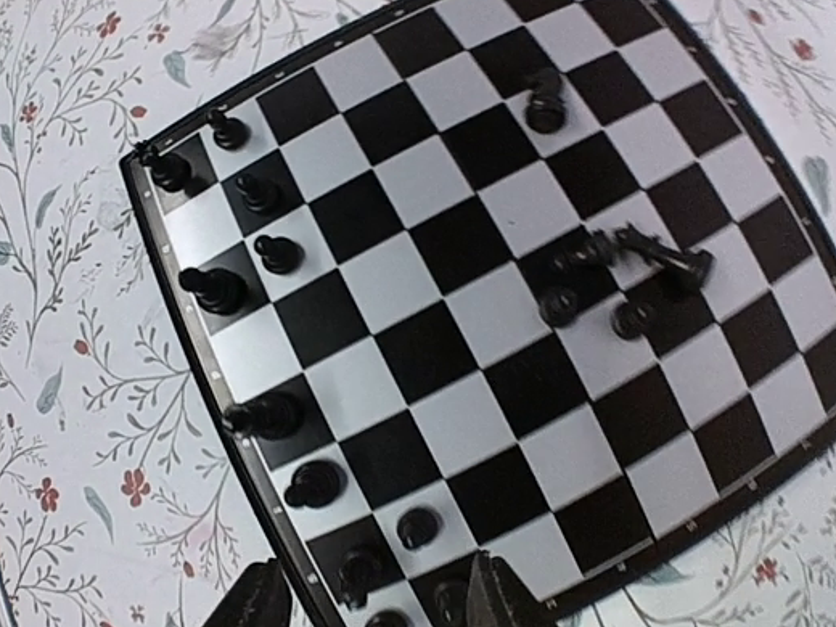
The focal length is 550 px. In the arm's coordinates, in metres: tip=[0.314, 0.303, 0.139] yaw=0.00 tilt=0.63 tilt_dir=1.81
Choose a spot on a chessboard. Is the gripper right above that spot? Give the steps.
Chessboard: at (510, 298)
Where the gripper would land: (423, 485)
Error right in the picture: about 0.036 m
Error up in the picture: about 0.071 m
Picture right, in the arm's axes = (cos(yaw), sin(yaw)) = (cos(0.00), sin(0.00)) = (1.000, 0.000)
Picture up, in the arm's axes = (-sin(yaw), cos(yaw)) = (0.000, 1.000)
Move = error right * picture right + error up * picture up = 0.036 * (1.000, 0.000) + 0.071 * (0.000, 1.000) = (0.036, 0.071) m
Goal = tip + move = (0.314, 0.303) + (0.036, 0.071) = (0.350, 0.374) m
Length of the move = sqrt(0.036^2 + 0.071^2) = 0.080 m
Lined up (within 0.02 m)? 0.080 >= 0.02, so no
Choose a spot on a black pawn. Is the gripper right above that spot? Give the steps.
Black pawn: at (280, 254)
Where the gripper would land: (423, 485)
Error right in the picture: about -0.054 m
Error up in the picture: about 0.092 m
Picture right, in the arm's axes = (cos(yaw), sin(yaw)) = (cos(0.00), sin(0.00)) = (1.000, 0.000)
Picture up, in the arm's axes = (-sin(yaw), cos(yaw)) = (0.000, 1.000)
Move = error right * picture right + error up * picture up = -0.054 * (1.000, 0.000) + 0.092 * (0.000, 1.000) = (-0.054, 0.092) m
Goal = tip + move = (0.314, 0.303) + (-0.054, 0.092) = (0.260, 0.395) m
Length of the move = sqrt((-0.054)^2 + 0.092^2) = 0.107 m
Lined up (within 0.02 m)? 0.107 >= 0.02, so no
